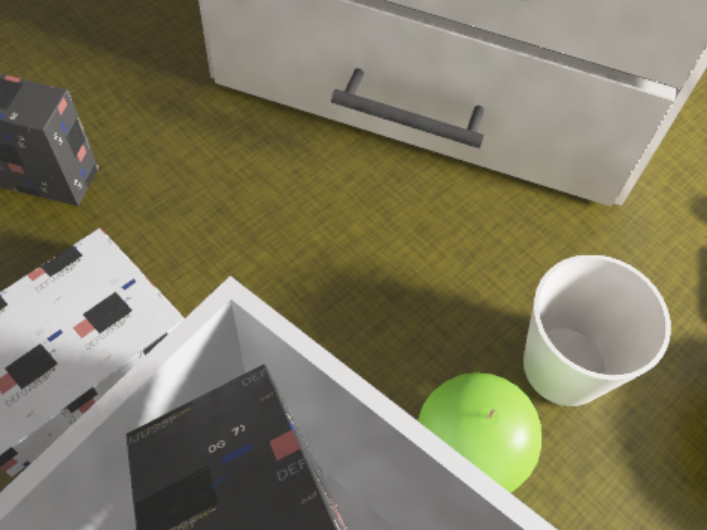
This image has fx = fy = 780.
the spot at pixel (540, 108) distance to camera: 56.9 cm
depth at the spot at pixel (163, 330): 52.9 cm
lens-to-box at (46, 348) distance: 51.9 cm
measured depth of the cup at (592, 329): 56.7 cm
